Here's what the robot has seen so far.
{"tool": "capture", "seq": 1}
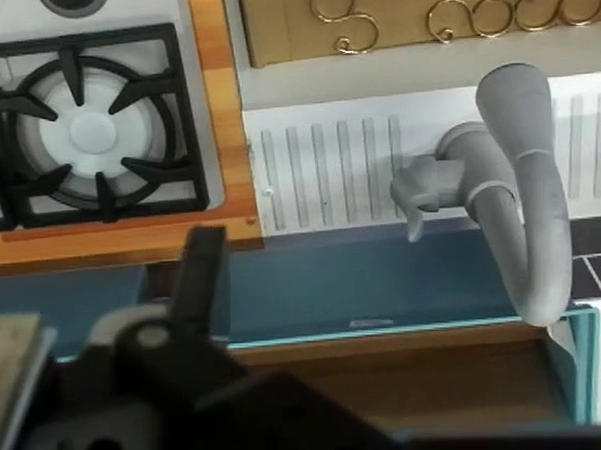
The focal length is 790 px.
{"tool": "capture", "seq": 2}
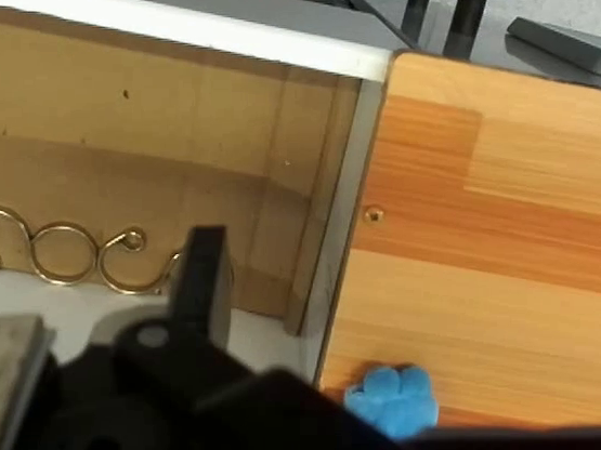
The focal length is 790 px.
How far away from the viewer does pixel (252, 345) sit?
15.8 in
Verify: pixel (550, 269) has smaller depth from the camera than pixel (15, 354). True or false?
False
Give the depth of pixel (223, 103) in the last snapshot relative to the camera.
15.3 in
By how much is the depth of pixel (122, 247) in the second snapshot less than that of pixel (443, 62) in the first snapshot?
7.2 in
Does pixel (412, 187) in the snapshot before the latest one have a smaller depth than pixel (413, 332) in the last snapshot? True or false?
False
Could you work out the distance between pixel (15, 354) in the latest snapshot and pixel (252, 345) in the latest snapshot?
11.7 in
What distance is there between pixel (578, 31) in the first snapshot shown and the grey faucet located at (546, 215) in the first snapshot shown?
12.9 in
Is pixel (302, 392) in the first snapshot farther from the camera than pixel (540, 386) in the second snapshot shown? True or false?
False
